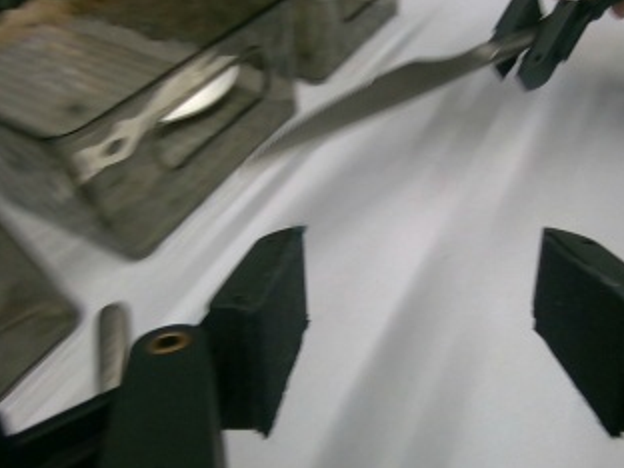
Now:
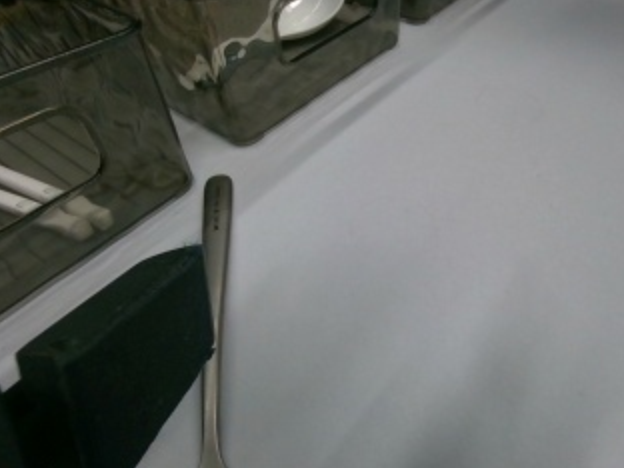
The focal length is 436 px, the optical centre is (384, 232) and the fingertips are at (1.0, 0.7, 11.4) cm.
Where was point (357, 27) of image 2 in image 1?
[249, 109]
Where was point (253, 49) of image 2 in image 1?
[128, 167]
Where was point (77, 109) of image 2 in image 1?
out of view
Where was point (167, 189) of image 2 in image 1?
[49, 333]
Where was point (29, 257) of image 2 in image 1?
out of view
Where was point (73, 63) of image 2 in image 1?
out of view
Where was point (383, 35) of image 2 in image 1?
[281, 105]
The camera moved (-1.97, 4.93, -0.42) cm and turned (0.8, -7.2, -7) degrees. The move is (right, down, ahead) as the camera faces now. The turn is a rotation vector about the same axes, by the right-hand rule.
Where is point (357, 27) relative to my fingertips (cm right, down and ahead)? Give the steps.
In image 1: (249, 109)
Lens distortion: small
With the camera's turn undone = (249, 109) rotated by (-0.8, 7.2, 7) degrees = (322, 107)
Parallax in y = 107 - 27 = 80 px
Pixels from centre = 107 - 232 = -125 px
Depth = (focal length * move down - pixels from centre * move ahead) / parallax = (436 * 4.93 - (-125) * (-0.42)) / 80 = (2149.48 - 52.5) / 80 = 2096.98 / 80 = 26.2 cm
Right of the camera = (x - centre x) * depth / focal length = (357 - 384) * 26.2 / 436 = -1.6 cm
Down from the camera = (y - centre y) * depth / focal length = (27 - 232) * 26.2 / 436 = -12.3 cm
From the fingertips = (right, down, depth) - fingertips = (-1.6, -12.3, 26.2) - (1.0, 0.7, 11.4) = (-2.6, -13.0, 14.8) cm
Between the fingers? no
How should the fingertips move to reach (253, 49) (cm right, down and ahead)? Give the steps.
In image 1: (128, 167)
Lens distortion: small
With the camera's turn undone = (128, 167) rotated by (-0.8, 7.2, 7) degrees = (206, 151)
Parallax in y = 151 - 49 = 102 px
Pixels from centre = 151 - 232 = -81 px
Depth = (focal length * move down - pixels from centre * move ahead) / parallax = (436 * 4.93 - (-81) * (-0.42)) / 102 = (2149.48 - 34.02) / 102 = 2115.46 / 102 = 20.7 cm
Right of the camera = (x - centre x) * depth / focal length = (253 - 384) * 20.7 / 436 = -6.2 cm
Down from the camera = (y - centre y) * depth / focal length = (49 - 232) * 20.7 / 436 = -8.7 cm
From the fingertips = (right, down, depth) - fingertips = (-6.2, -8.7, 20.7) - (1.0, 0.7, 11.4) = (-7.2, -9.4, 9.3) cm
Between the fingers? no
